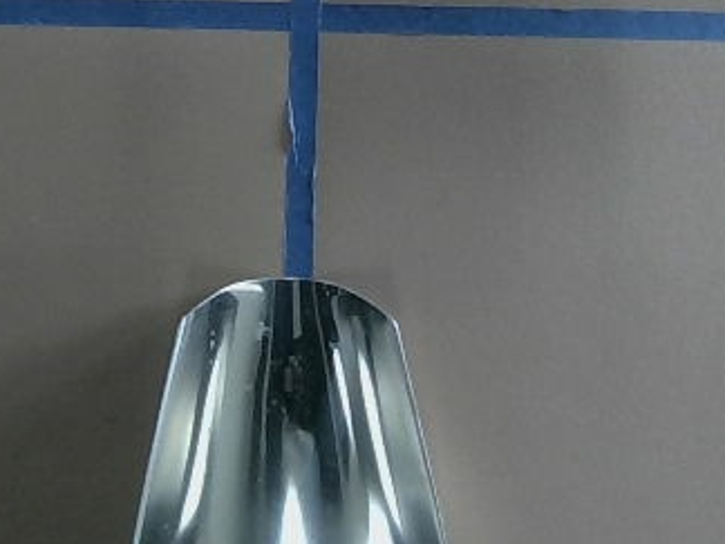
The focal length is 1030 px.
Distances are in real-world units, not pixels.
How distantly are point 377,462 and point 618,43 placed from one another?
163 millimetres

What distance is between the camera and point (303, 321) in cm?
34.0

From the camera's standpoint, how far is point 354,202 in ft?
1.15

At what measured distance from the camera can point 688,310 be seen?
1.172ft

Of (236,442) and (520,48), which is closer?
(236,442)

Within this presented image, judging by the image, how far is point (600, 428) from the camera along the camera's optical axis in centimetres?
35.7

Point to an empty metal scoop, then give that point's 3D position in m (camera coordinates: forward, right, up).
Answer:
(287,524), at (0.328, -0.024, -0.079)

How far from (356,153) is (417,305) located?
5.6cm

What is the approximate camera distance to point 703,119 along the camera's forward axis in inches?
13.99

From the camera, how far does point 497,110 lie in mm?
352

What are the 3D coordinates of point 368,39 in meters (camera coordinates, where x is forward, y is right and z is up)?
(0.349, 0.002, 0.079)

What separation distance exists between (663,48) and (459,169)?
81 millimetres

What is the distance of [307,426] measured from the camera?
332mm

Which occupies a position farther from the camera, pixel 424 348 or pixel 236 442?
pixel 424 348

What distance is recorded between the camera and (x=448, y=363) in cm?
35.4

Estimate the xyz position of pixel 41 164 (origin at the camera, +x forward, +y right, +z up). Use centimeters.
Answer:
(34.5, -10.9, 3.6)

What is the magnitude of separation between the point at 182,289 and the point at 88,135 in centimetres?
6.1
